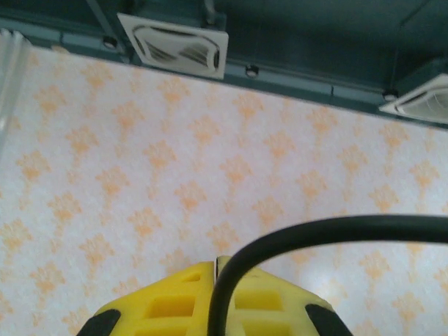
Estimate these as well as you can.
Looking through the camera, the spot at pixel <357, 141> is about 0.55 m away.
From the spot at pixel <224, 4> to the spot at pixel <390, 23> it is 1.61 m.
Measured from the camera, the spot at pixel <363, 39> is 3.01 m away.
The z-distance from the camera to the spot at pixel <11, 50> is 0.48 m.
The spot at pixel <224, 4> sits 2.86 m from the camera.
